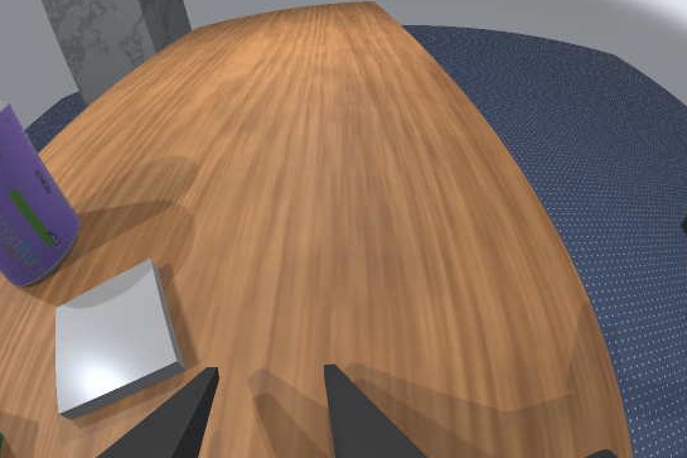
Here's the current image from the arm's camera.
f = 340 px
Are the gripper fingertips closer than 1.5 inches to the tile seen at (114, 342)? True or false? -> False
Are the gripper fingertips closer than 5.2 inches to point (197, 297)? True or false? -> True
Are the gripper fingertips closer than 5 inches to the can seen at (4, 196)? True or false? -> False
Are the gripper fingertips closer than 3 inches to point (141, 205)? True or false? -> False
